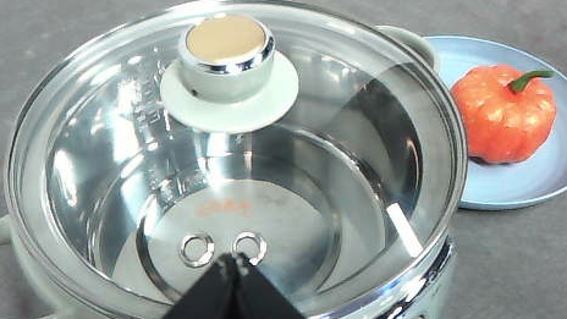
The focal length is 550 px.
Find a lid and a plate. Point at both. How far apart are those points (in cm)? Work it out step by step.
Lid: at (121, 174), depth ≈ 37.2 cm
Plate: at (563, 159), depth ≈ 43.7 cm
Difference across the image ≈ 33.4 cm
Depth difference = 43.7 - 37.2 = 6.5 cm
Straight-line distance = √(difference across the image² + depth difference²) = √(33.4² + 6.5²) = 34.0 cm
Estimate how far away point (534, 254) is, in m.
0.396
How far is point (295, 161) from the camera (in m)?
0.402
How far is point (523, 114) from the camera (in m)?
0.406
